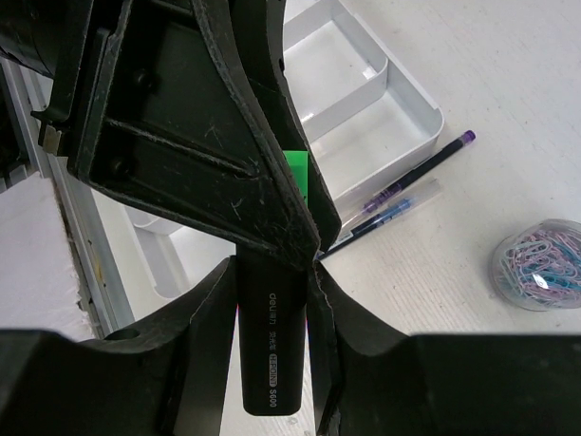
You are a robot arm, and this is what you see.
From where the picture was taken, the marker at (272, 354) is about 5.4 inches away.
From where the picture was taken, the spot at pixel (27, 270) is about 15.1 inches away.
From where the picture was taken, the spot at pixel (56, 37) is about 5.2 inches away.
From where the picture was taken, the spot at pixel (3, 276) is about 15.2 inches away.
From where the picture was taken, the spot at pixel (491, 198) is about 11.9 inches away.
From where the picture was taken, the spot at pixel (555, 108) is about 12.2 inches away.
